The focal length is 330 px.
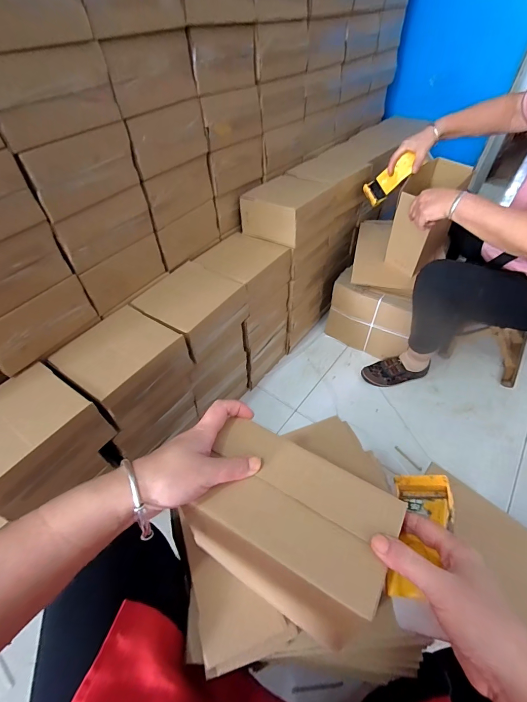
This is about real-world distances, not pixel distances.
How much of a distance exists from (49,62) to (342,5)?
83.2 cm

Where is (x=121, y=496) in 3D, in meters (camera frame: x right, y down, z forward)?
(-0.116, 0.118, 0.270)

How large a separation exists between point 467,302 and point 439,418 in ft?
1.317

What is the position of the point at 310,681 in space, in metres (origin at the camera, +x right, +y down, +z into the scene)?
(0.091, 0.640, 0.640)

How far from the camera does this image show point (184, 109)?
0.685 m

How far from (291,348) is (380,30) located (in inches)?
41.90

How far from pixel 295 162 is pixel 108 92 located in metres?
0.628

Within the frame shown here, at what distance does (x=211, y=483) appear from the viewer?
0.296 meters

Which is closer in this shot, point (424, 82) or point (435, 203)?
point (435, 203)

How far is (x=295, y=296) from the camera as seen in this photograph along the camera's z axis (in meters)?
1.026

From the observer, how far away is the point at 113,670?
1.093 feet

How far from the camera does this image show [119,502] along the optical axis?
10.50 inches

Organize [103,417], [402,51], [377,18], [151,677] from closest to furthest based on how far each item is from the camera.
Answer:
1. [151,677]
2. [103,417]
3. [377,18]
4. [402,51]

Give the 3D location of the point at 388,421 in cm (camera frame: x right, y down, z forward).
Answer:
(38.5, 21.7, 101.7)

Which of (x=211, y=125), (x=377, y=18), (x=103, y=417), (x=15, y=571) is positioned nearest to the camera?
(x=15, y=571)

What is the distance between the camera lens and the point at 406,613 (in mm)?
300

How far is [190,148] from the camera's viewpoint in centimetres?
73.0

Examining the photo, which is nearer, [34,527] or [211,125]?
[34,527]

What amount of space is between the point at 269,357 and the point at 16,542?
87.8 centimetres

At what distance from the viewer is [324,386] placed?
1.102 meters

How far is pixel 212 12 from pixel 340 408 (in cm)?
99.1

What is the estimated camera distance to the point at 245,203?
92.5cm

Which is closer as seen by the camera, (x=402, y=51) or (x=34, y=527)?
(x=34, y=527)
